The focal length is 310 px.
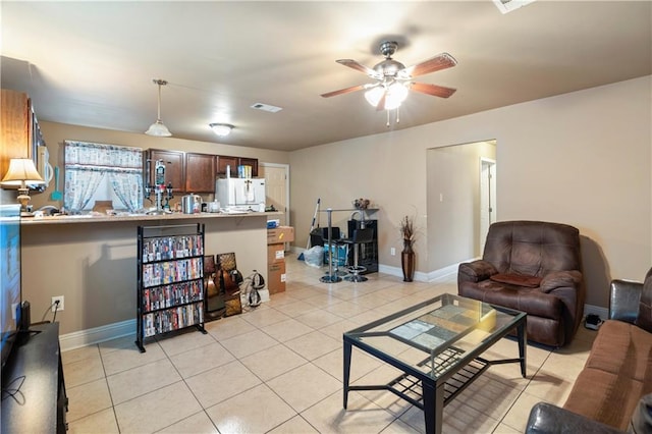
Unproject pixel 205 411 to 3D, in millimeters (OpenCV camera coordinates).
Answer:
(-722, 1161, 1836)

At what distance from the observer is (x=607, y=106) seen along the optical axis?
3.16 m

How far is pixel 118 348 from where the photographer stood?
2.60 meters

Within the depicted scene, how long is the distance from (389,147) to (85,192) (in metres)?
4.91

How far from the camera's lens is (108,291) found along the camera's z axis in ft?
9.14

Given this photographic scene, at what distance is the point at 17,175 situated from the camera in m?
2.16

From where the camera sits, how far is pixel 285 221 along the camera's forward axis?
7344mm

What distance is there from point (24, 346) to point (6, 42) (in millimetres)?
2174

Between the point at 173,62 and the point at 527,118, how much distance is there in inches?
152

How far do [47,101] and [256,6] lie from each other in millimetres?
3256

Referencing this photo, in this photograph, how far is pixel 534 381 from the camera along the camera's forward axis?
210cm

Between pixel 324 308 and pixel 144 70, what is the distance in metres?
2.97

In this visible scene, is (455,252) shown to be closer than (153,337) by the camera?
No

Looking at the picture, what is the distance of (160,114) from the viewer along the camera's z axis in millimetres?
4109

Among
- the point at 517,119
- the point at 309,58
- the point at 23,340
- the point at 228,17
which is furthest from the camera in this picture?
the point at 517,119

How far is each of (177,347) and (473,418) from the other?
7.51 feet

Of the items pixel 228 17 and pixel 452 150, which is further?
pixel 452 150

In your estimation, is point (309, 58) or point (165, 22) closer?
point (165, 22)

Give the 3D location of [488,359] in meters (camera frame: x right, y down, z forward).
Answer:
(1.26, 1.10, 2.38)

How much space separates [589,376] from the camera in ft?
4.89

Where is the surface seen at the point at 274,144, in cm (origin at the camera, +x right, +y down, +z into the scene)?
(-106, -151, 635)

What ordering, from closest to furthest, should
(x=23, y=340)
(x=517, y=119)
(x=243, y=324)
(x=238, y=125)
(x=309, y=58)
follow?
(x=23, y=340), (x=309, y=58), (x=243, y=324), (x=517, y=119), (x=238, y=125)

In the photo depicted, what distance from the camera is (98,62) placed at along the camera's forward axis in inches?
101
